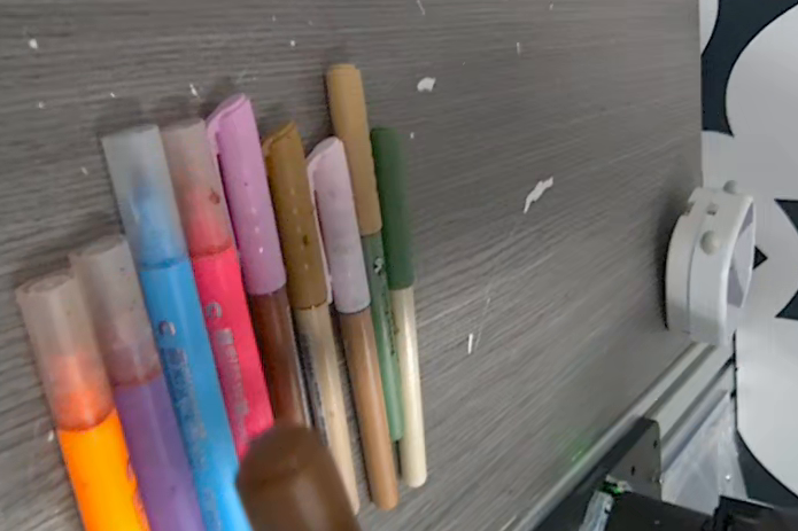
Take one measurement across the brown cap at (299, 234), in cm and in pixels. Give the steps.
Actual size ≈ 5.8 cm
Endpoints: (280, 127), (312, 308)
Size in the image = √((312 - 280)² + (308 - 127)²) = 184 px
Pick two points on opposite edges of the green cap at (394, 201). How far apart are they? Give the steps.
Actual size ≈ 5.9 cm
Endpoints: (385, 127), (405, 287)
Size in the image = √((405 - 385)² + (287 - 127)²) = 161 px
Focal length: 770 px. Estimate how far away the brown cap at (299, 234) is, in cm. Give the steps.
Depth = focal length × actual size / size in the image = 770 × 5.8 / 184 = 24.3 cm
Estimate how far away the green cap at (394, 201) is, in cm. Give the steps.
Depth = focal length × actual size / size in the image = 770 × 5.9 / 161 = 28.2 cm
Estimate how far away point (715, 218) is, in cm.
52.8
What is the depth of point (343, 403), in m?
0.29
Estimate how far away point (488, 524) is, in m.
0.37
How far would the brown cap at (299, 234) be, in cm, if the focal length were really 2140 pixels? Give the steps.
Depth = focal length × actual size / size in the image = 2140 × 5.8 / 184 = 67.5 cm
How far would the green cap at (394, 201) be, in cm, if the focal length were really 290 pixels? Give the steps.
Depth = focal length × actual size / size in the image = 290 × 5.9 / 161 = 10.6 cm
